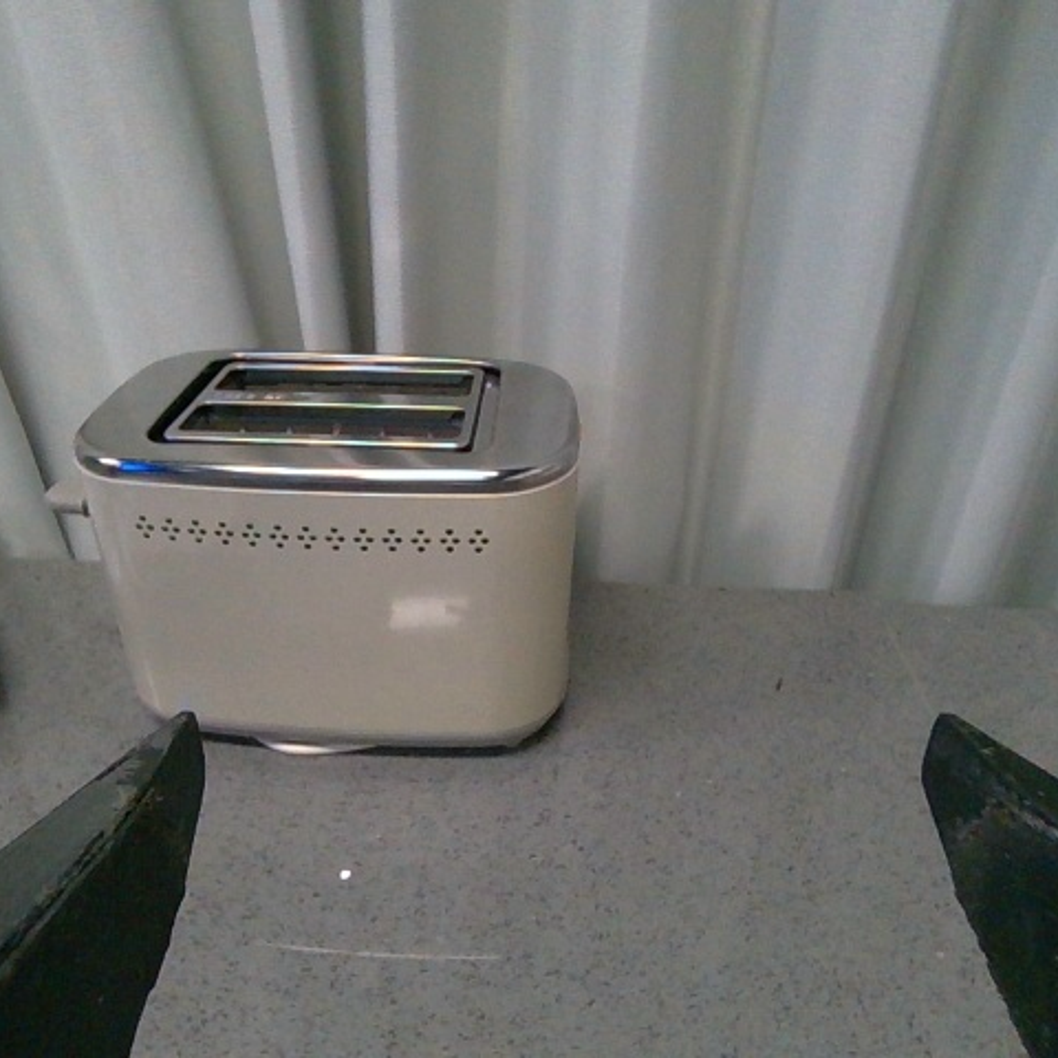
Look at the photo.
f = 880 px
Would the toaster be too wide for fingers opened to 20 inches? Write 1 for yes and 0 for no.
0
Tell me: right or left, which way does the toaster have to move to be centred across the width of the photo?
right
